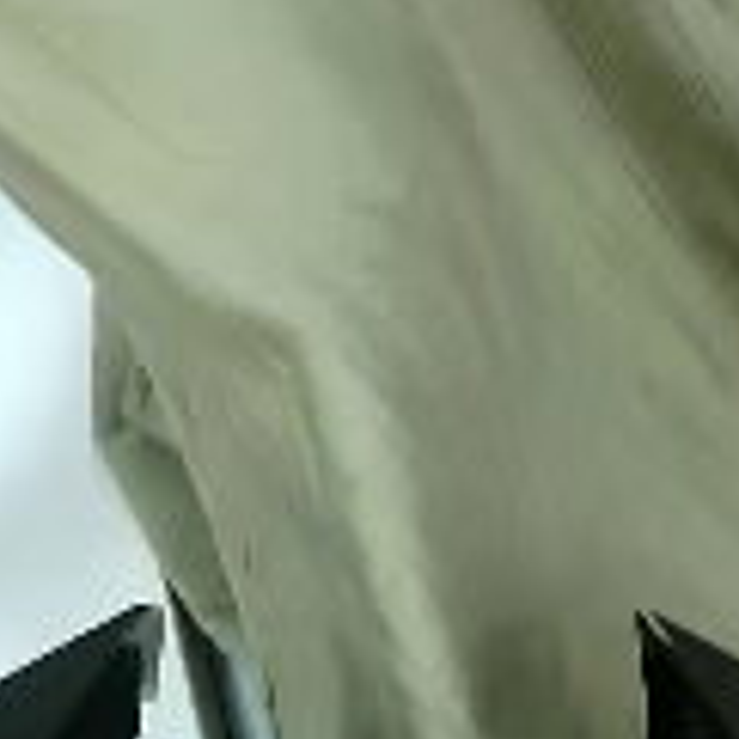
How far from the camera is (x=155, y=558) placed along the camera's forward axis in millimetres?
430

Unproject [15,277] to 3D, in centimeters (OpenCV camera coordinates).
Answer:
(-13.4, -3.4, 53.7)

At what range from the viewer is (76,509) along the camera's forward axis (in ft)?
1.50

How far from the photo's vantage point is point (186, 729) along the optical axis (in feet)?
1.28

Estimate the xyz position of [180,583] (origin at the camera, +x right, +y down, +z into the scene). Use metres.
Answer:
(-0.057, 0.065, 0.420)

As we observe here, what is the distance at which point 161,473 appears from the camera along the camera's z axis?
450 mm

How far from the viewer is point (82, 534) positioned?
17.66 inches

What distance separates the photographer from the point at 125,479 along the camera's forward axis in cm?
45.4

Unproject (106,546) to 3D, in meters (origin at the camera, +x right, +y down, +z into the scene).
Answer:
(-0.083, 0.056, 0.442)

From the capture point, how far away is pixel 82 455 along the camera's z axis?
1.542 feet

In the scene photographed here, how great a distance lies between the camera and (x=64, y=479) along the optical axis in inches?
18.37

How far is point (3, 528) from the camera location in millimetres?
463
